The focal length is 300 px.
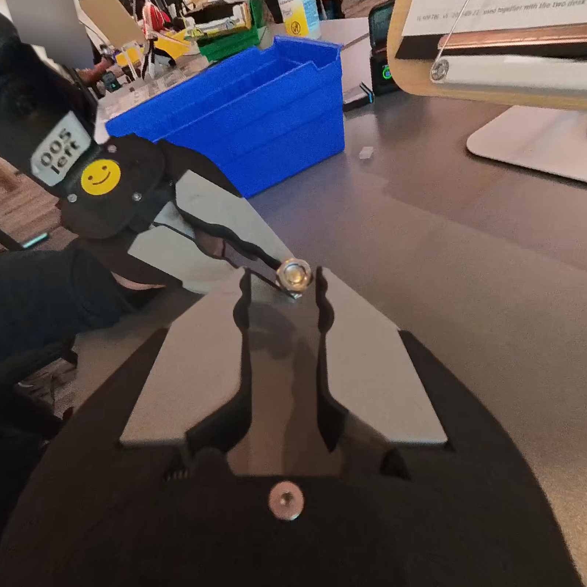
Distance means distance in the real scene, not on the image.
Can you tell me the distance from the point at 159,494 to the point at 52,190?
0.677 feet

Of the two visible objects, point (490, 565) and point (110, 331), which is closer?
point (490, 565)

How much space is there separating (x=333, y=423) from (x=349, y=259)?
0.19m

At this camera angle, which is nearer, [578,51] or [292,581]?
[292,581]

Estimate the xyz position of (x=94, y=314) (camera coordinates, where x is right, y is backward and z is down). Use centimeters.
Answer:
(-19.1, -27.8, 2.0)

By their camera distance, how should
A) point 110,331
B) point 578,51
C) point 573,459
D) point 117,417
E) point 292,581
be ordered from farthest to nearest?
point 110,331 > point 578,51 > point 573,459 > point 117,417 > point 292,581

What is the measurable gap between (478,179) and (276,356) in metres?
0.23

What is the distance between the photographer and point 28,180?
4078mm

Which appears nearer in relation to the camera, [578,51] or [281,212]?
[578,51]

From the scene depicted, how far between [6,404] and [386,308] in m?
0.58

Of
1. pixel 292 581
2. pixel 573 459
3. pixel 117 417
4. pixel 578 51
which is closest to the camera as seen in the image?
pixel 292 581

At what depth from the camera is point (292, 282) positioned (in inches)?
5.78

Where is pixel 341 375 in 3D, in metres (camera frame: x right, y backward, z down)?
(0.013, -0.078, 0.022)

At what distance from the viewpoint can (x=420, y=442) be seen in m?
0.06

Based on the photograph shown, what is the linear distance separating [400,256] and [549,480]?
15.4 centimetres

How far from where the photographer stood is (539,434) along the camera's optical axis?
14.1 cm

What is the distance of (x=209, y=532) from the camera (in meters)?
0.04

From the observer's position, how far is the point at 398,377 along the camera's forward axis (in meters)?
0.08

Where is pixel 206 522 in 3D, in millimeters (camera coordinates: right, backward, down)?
(-14, -46, 36)

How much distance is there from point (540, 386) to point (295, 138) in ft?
1.02

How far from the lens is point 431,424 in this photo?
2.64 inches

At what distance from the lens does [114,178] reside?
0.18 m

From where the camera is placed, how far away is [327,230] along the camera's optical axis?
0.928ft
